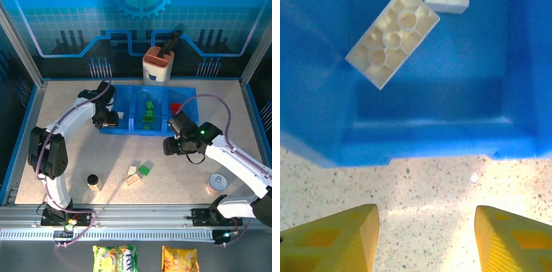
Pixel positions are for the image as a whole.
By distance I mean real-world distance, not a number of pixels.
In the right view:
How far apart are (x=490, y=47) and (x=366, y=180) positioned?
157mm

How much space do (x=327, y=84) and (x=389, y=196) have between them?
121mm

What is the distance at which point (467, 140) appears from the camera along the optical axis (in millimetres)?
142

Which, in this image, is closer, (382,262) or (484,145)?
(484,145)

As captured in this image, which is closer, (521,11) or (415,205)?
(521,11)

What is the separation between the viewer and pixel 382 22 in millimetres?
151

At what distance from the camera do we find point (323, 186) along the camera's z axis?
0.655ft

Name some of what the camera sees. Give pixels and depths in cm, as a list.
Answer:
- translucent blue three-compartment plastic tray (429, 141): 14.1 cm

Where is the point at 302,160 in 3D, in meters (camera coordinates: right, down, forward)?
(-0.098, 0.021, 0.193)

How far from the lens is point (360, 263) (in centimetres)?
7.1

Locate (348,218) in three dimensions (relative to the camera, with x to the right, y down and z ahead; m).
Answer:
(-0.023, 0.028, 0.077)

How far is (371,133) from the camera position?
159 mm

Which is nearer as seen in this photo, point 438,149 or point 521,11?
point 438,149

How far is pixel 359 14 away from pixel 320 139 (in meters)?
0.111

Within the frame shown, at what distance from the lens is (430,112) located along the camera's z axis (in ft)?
0.614

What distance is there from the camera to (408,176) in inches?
7.98

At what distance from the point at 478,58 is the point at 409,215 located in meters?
0.155

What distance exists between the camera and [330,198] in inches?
7.98
